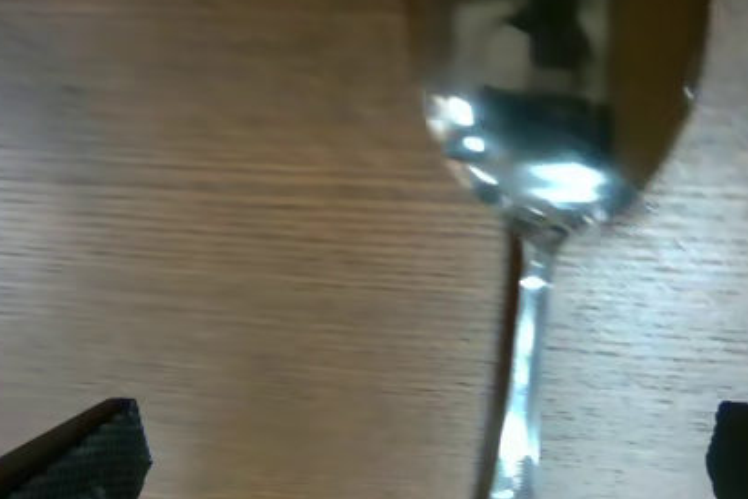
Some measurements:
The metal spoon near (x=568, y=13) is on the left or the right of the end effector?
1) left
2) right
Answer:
2
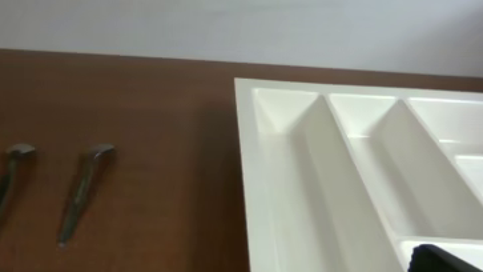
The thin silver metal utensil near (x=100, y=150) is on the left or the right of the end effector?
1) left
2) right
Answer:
1
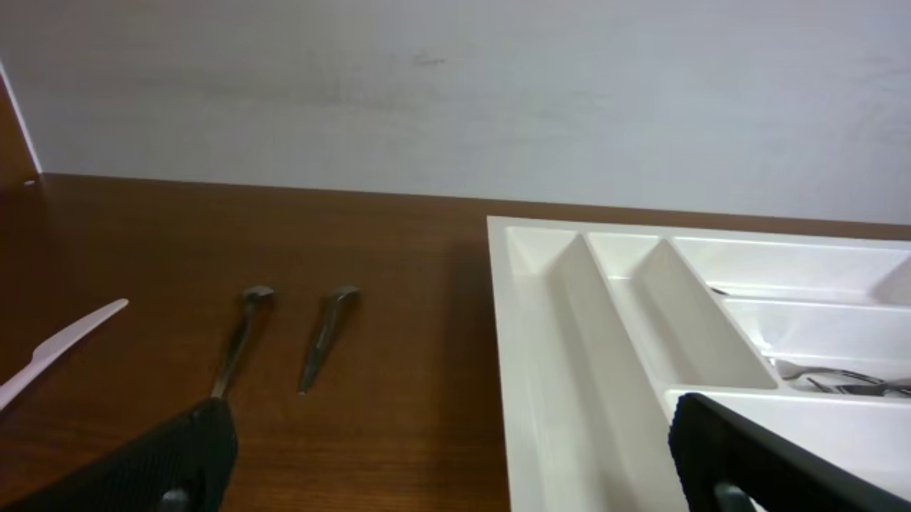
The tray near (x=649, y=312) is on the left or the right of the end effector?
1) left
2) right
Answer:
2
